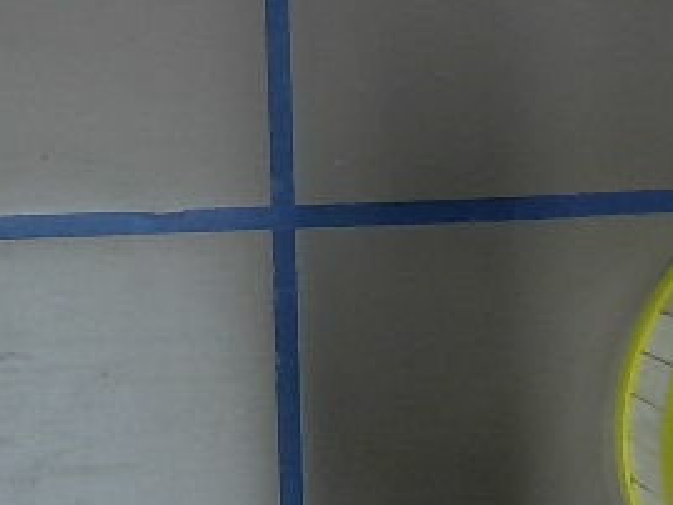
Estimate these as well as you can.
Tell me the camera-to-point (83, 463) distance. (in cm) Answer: 49.4 centimeters
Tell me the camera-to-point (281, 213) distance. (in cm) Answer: 49.1 centimeters
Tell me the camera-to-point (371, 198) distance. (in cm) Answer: 49.4 centimeters
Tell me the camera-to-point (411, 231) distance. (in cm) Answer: 49.7 centimeters
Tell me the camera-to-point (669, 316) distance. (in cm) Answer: 48.3 centimeters
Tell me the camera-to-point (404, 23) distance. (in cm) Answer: 48.8 centimeters
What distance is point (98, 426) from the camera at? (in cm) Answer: 49.3 centimeters
